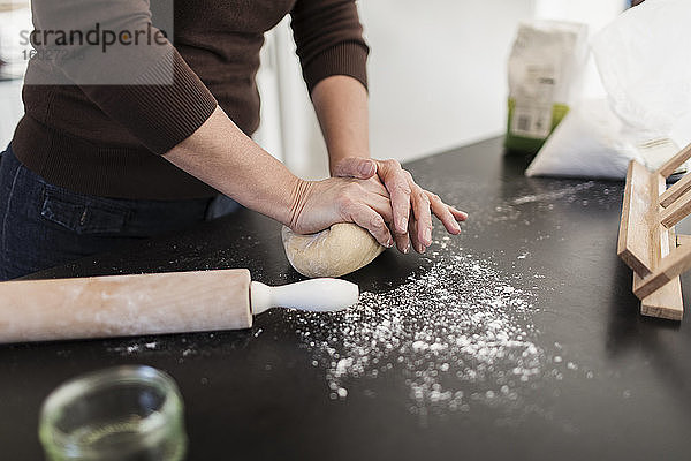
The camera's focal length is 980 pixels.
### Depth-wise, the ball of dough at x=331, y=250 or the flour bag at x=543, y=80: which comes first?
The ball of dough

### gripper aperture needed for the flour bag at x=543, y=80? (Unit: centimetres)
11.6 cm

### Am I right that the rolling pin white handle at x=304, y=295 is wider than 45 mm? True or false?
False

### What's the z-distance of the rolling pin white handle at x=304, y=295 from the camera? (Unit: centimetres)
92.8 cm

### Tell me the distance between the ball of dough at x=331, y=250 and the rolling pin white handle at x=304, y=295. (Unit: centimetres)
11.7 cm

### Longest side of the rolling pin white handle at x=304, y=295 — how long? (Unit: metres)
0.103 m

